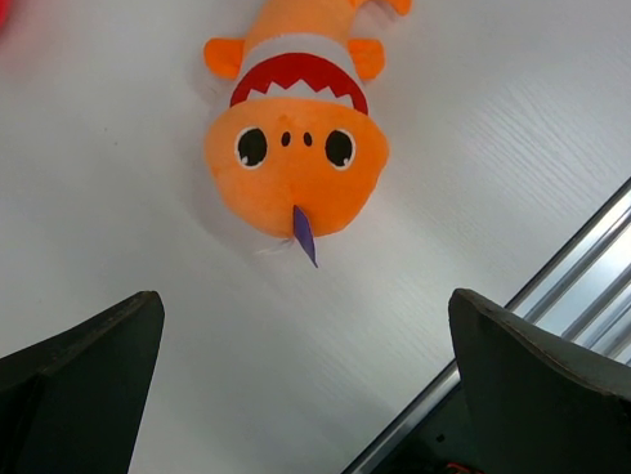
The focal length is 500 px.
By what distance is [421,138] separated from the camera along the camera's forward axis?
0.381 meters

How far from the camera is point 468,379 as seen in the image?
5.19 inches

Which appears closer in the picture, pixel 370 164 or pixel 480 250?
pixel 370 164

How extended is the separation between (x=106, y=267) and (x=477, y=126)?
303 millimetres

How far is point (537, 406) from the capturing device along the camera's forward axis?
3.62 inches

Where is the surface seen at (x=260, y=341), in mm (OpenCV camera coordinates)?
(-42, 81, 385)

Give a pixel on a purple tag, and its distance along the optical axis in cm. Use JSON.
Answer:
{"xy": [304, 236], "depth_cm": 29.8}

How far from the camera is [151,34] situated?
38.1 cm

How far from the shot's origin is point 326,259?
0.384m

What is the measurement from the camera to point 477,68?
0.380 meters

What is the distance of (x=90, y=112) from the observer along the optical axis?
38.2 centimetres

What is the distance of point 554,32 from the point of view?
0.379 metres

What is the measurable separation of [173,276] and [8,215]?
139 mm

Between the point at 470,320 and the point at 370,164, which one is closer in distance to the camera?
the point at 470,320

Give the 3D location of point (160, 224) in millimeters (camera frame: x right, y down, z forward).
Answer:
(-120, -9, 384)

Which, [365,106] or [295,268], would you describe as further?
[295,268]

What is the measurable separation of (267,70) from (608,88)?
0.852 feet

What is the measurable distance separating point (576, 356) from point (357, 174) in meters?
0.226
